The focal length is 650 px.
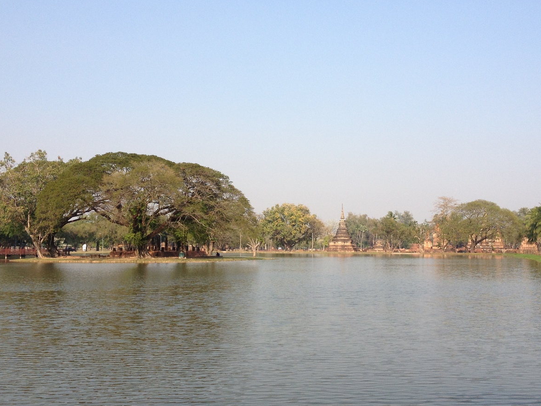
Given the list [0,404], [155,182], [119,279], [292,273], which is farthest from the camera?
[155,182]

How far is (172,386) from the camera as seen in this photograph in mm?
13822

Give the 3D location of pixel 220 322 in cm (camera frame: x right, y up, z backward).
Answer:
(-186, -442, -2411)

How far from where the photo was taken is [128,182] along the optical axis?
77.7 metres

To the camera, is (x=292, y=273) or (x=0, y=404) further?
(x=292, y=273)

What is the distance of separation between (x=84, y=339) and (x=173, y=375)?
632 centimetres

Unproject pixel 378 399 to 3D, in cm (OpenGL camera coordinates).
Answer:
(211, -385, -1263)

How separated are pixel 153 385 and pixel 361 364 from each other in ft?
17.1

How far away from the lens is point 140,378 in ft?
47.9

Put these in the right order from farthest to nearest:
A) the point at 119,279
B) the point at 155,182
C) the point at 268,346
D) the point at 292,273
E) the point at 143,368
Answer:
1. the point at 155,182
2. the point at 292,273
3. the point at 119,279
4. the point at 268,346
5. the point at 143,368

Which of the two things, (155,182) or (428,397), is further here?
(155,182)

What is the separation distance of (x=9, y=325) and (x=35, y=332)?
224cm

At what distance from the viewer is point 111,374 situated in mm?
15038

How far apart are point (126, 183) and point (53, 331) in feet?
188

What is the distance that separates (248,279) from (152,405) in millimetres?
38080

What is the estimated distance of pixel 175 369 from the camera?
15.6 meters

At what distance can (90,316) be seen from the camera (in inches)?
1022

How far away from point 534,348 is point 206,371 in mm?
9612

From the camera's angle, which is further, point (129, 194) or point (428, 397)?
point (129, 194)

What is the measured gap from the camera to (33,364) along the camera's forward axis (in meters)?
16.2

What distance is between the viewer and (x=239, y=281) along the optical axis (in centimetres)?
4838

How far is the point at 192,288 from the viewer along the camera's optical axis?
40721mm

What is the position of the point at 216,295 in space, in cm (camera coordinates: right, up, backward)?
(-293, -507, -3572)
